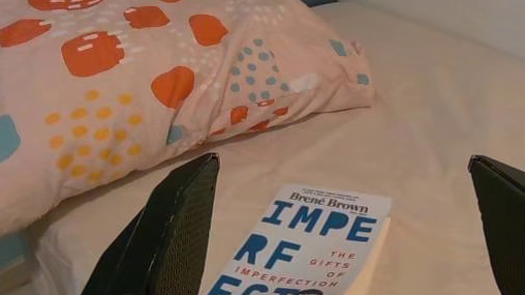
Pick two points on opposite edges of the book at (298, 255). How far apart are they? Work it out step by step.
Real size ≈ 13.6 cm
Edge pixels: (251, 232), (367, 290)
Size in the image = √((367 - 251)² + (290 - 232)²) = 130 px
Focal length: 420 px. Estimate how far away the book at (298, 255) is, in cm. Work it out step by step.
Distance from the camera = focal length × real size / size in the image = 420 × 13.6 / 130 = 43.9 cm
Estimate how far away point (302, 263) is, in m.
0.413
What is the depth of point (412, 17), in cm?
97.3
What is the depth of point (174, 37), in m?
0.551
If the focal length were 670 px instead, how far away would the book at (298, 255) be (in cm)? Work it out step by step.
Distance from the camera = focal length × real size / size in the image = 670 × 13.6 / 130 = 70.1 cm
